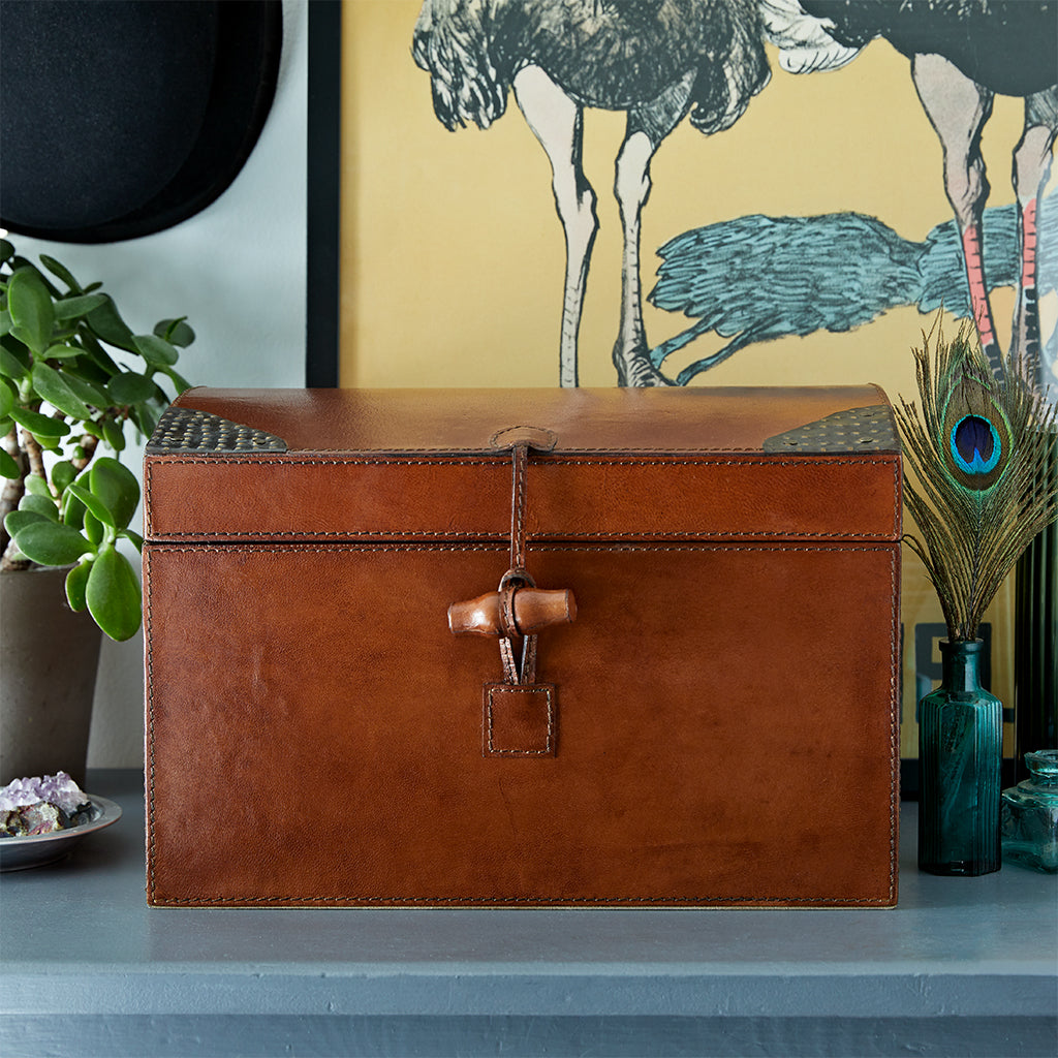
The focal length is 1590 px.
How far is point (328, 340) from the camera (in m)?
1.008
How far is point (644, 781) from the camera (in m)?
0.768
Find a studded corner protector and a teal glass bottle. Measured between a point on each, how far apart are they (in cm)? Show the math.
Studded corner protector: at (208, 435), depth: about 78.3 cm
Teal glass bottle: at (959, 768), depth: about 81.4 cm
Offset across the image: about 41.4 cm
Depth offset = 81.4 - 78.3 = 3.1 cm
Distance = sqrt(offset across the image^2 + depth offset^2) = sqrt(41.4^2 + 3.1^2) = 41.5 cm
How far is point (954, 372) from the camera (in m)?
0.842
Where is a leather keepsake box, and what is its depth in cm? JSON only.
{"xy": [525, 651], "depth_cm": 75.8}
